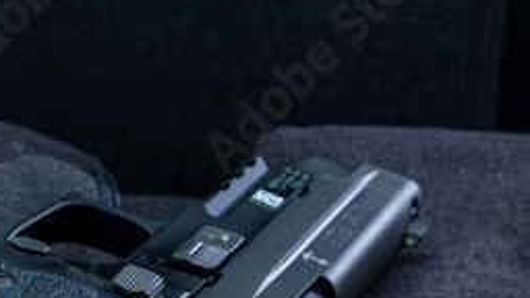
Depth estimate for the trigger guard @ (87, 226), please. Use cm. Maybe 47.4cm.
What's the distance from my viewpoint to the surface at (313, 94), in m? The surface at (313, 94) sits about 0.681m away.
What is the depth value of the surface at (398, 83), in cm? The camera is 68.1cm from the surface at (398, 83).
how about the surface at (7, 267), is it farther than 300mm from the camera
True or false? True.
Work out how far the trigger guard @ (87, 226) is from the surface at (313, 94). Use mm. That's roughly 227mm.
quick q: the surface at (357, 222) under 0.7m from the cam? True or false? True.
